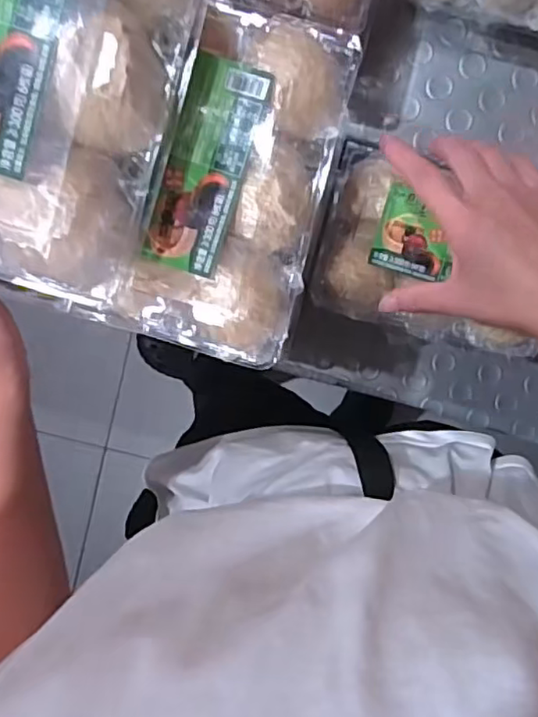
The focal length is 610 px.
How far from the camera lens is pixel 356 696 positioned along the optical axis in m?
0.206

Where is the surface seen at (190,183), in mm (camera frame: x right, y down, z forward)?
(-37, -84, 310)

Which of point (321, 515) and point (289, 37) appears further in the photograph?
point (321, 515)

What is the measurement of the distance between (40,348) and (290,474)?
37.73 inches

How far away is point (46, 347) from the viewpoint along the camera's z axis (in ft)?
4.192

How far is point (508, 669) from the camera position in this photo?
0.212 metres

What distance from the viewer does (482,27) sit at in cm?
50.8

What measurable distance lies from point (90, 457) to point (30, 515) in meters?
1.020

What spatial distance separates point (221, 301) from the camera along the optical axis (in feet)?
1.019

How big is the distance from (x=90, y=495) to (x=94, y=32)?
1.209 m

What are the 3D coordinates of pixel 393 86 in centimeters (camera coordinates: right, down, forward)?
(10.4, -22.2, 51.4)

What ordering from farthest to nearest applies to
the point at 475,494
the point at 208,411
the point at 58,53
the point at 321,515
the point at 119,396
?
the point at 119,396 > the point at 208,411 > the point at 475,494 > the point at 321,515 > the point at 58,53

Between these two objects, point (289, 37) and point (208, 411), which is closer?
point (289, 37)

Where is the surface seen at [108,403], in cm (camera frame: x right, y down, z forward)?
(-33.6, 10.0, 133.1)

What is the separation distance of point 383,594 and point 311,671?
5.2cm

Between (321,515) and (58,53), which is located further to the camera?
(321,515)

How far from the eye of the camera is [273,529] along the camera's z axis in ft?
1.133

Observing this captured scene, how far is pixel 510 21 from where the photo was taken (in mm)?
475

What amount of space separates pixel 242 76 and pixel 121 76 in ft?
0.253

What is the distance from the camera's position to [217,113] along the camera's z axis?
0.308 m

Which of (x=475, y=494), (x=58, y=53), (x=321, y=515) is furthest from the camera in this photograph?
(x=475, y=494)

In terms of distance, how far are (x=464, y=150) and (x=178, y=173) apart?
0.604ft

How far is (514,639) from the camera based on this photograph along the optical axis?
0.229 m
